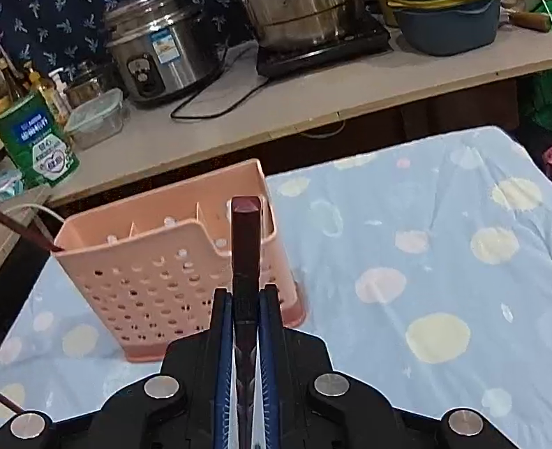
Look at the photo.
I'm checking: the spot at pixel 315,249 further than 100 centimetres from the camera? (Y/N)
N.
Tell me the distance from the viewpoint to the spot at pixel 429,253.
About 40.7 centimetres.
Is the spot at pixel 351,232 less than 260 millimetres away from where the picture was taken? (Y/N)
N.
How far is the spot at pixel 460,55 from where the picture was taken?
About 69.9 centimetres.
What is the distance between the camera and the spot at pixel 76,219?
About 36.5 centimetres.
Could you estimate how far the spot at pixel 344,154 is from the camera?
About 81.7 centimetres.
